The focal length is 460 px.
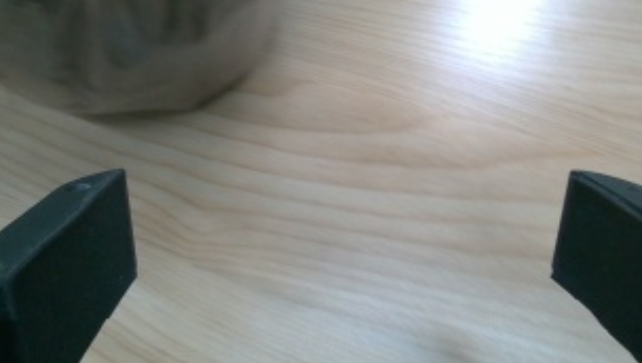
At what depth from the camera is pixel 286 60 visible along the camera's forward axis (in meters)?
0.193

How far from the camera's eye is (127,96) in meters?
0.149

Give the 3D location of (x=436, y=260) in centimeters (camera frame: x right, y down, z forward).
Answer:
(3.5, 2.4, 14.4)

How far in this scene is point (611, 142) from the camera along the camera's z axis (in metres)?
0.170

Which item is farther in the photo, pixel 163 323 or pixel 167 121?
pixel 167 121

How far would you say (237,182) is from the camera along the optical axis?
0.521 ft

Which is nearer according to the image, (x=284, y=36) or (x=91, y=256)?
(x=91, y=256)

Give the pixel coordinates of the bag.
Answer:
(102, 1)

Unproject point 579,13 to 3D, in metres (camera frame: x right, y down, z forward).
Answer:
(0.119, -0.078, 0.211)

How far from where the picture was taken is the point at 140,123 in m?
0.173

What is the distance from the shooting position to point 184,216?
0.497 feet

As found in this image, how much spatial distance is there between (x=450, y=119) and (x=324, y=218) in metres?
0.065

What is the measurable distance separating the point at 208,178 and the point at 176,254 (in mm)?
29

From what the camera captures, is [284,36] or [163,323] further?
[284,36]

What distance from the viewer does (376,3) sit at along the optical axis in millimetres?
214

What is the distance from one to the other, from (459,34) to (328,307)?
13.5 cm

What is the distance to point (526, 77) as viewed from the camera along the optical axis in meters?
0.188

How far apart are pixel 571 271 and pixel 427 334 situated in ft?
0.175
